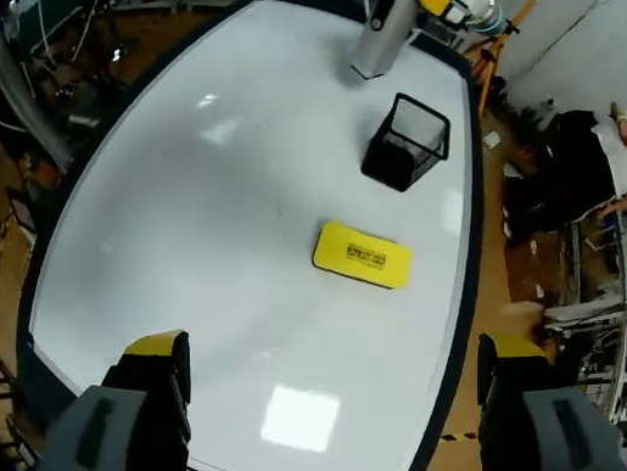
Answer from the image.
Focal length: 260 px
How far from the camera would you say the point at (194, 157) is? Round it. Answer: approx. 30 centimeters
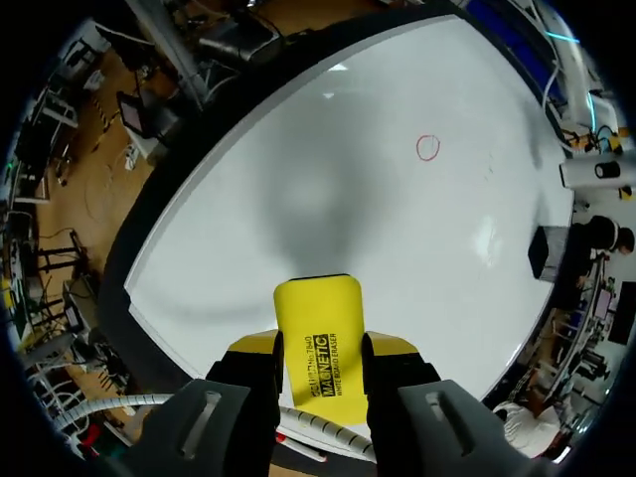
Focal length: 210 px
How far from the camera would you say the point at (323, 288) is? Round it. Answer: approx. 10 centimeters
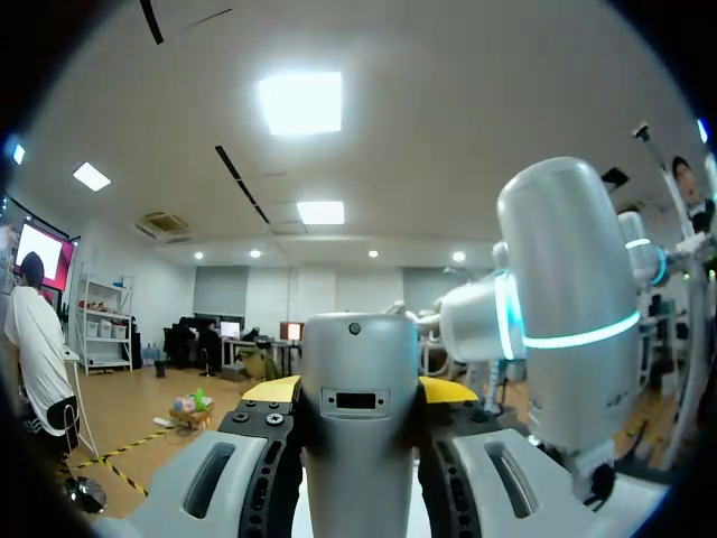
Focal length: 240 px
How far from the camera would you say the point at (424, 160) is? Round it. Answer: approx. 210 centimeters
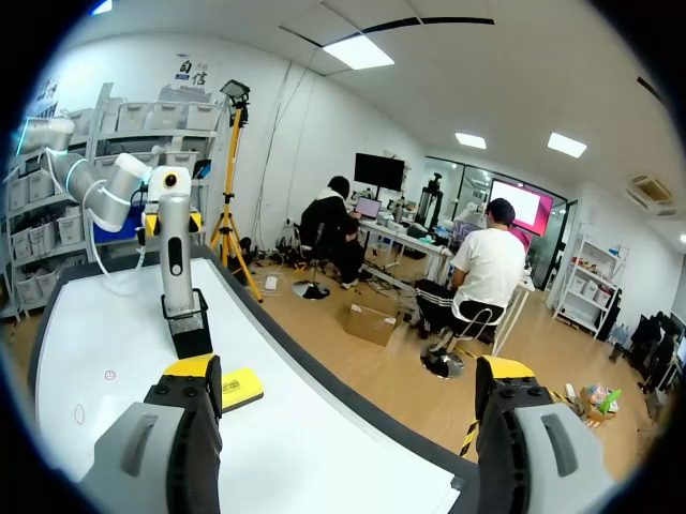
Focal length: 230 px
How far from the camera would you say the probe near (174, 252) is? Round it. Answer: approx. 24 centimeters
